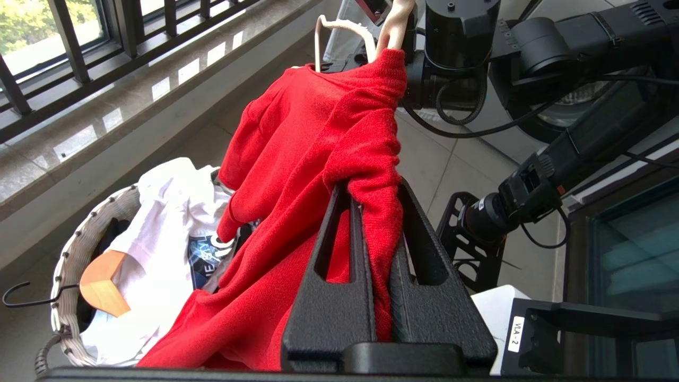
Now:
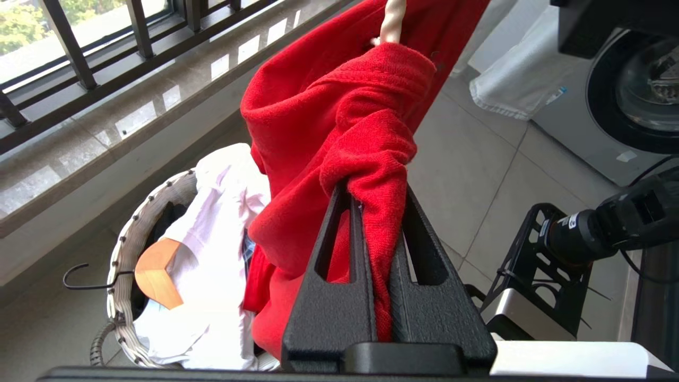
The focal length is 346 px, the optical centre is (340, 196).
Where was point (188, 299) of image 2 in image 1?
[135, 306]
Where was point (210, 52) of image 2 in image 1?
[149, 75]
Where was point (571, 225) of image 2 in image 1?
[480, 206]
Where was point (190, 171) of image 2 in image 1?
[132, 186]
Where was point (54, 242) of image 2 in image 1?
out of view
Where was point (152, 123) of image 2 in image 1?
[92, 145]
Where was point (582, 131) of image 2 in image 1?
[505, 132]
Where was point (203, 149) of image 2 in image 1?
[146, 167]
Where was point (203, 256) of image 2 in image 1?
[150, 265]
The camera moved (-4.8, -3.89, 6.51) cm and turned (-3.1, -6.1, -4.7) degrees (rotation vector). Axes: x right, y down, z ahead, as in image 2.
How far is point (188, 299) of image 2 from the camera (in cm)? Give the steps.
Match in image 1: (135, 306)
Lens distortion: small
Without the rotation = (135, 306) rotated by (3.1, 6.1, 4.7) degrees = (178, 266)
Parallax in y = 266 − 299 = -33 px
Pixels from centre = 266 − 196 = 70 px
Depth = (focal length × move down − pixels from centre × move ahead) / parallax = (346 × (-3.89) − 70 × 6.51) / (-33) = (-1345.94 − 455.7) / (-33) = -1801.64 / (-33) = 54.6 cm
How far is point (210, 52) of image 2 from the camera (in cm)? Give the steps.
Match in image 1: (149, 75)
Lens distortion: small
Without the rotation = (149, 75) rotated by (3.1, 6.1, 4.7) degrees = (202, 47)
Parallax in x = 202 − 210 = -8 px, too small to triangulate
Depth by eye ≈ 83.6 cm
